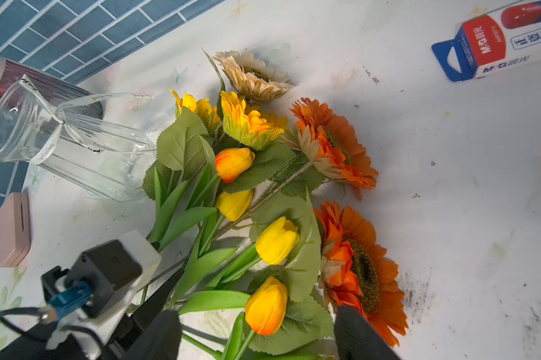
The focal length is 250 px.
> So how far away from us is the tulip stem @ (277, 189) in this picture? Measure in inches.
10.8 inches
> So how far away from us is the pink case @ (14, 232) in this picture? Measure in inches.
20.9 inches
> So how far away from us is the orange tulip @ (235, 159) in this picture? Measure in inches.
10.5 inches
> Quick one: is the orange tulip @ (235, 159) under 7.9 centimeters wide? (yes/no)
yes
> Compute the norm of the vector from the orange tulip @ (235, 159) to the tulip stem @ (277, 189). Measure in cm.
5.5 centimeters
